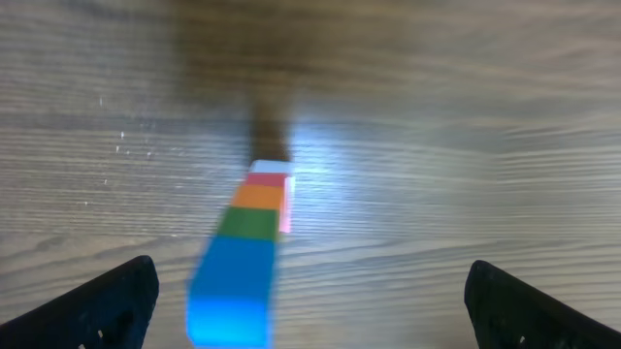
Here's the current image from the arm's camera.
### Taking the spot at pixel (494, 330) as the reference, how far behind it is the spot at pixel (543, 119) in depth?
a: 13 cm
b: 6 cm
a

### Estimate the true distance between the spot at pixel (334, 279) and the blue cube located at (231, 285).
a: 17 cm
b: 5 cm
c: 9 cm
a

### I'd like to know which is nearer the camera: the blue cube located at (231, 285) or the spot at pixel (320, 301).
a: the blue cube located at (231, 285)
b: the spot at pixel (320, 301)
a

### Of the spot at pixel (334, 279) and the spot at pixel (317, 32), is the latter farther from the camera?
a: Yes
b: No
b

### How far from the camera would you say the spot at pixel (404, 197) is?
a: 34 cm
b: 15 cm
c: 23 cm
c

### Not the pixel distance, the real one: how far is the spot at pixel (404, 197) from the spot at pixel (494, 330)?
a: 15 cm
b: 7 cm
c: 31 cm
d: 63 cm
a

